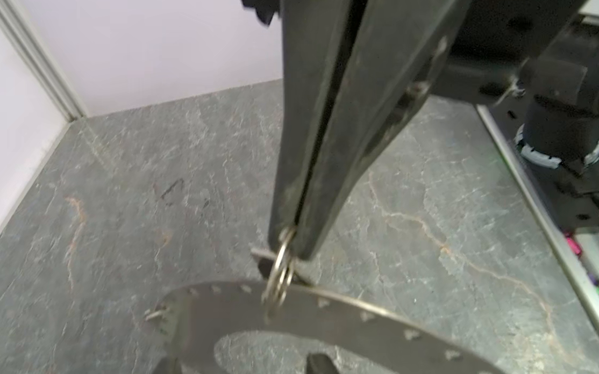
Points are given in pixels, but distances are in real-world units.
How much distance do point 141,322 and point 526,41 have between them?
401 mm

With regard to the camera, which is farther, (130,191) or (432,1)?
(130,191)

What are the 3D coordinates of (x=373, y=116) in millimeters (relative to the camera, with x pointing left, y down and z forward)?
(-17, -16, 90)

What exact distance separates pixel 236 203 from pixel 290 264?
385mm

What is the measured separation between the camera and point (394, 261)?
0.391 meters

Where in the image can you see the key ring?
[279, 275]

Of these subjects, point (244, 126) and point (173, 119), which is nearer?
point (244, 126)

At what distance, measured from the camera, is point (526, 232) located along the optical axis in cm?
39.5

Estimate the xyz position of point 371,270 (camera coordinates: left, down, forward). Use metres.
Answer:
(-0.068, 0.078, 0.389)

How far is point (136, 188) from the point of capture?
0.528 m

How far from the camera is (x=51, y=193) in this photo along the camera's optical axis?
1.823 feet

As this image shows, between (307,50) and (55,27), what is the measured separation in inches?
29.36

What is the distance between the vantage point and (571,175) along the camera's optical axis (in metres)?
0.414

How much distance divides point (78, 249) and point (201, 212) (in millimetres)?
184

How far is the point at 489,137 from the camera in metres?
0.483

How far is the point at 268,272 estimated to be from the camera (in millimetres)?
104

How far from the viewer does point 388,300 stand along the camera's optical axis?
367 millimetres

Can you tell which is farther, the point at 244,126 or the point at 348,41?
the point at 244,126
